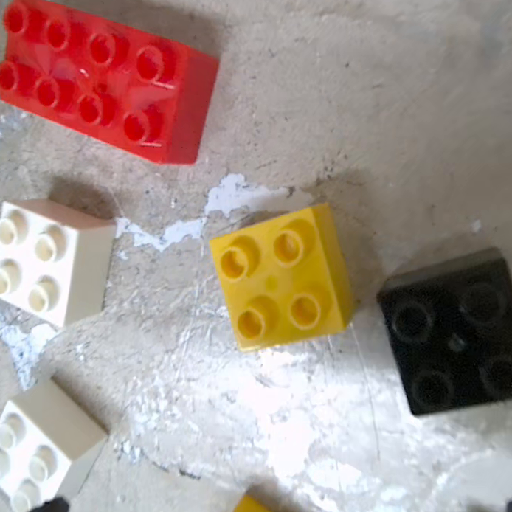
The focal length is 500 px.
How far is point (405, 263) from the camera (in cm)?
14.2
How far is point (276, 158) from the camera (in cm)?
15.1
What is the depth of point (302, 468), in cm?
16.2
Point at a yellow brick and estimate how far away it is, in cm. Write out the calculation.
Position in the image: (280, 265)
Edge pixels: (268, 221), (300, 339)
Span in the image = √((300 - 268)² + (339 - 221)²) = 122 px
Physical span ≈ 3.1 cm
Distance from the camera = focal length · physical span / span in the image = 500 · 3.1 / 122 = 12.7 cm
